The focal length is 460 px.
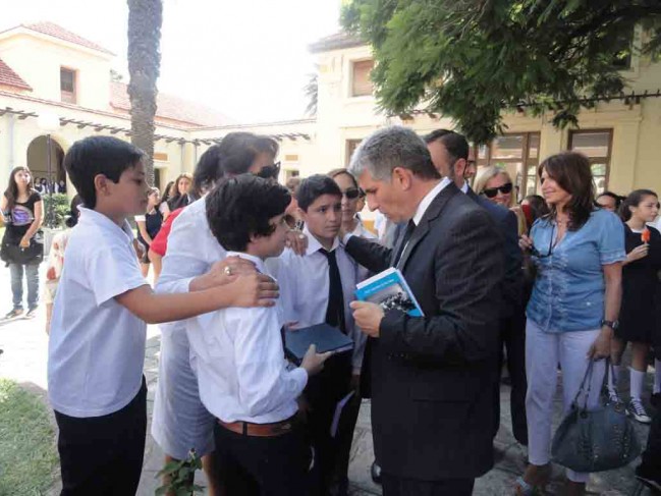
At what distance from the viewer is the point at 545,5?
3.94m

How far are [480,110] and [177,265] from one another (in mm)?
6607

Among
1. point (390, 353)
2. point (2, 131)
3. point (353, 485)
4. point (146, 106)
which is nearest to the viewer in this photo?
point (390, 353)

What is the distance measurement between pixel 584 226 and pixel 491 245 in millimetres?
1561

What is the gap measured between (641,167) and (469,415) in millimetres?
11669

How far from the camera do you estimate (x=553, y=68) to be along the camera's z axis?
4854mm

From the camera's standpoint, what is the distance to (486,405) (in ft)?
5.27

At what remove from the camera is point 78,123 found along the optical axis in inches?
736

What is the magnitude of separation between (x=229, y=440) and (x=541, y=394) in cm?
202

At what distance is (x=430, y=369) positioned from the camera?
60.6 inches

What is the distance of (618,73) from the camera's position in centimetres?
966

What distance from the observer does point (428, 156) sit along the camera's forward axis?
5.38 feet

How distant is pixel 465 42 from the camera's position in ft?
13.8

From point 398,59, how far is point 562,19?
1.56 meters

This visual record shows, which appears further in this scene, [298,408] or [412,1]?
[412,1]

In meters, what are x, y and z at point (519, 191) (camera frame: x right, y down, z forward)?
(5.14, -1.52, 12.50)

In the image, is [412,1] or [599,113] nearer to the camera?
[412,1]

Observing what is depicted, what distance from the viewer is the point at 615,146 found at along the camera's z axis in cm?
1099

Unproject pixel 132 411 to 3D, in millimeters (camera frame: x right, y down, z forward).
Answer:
(-791, 656, 1841)

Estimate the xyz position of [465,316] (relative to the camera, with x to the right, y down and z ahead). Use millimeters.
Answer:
(414, 208, 1406)

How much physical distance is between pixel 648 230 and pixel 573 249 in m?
2.15

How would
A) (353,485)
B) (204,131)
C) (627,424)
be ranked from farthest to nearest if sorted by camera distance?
1. (204,131)
2. (353,485)
3. (627,424)

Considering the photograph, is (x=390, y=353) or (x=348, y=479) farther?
(x=348, y=479)
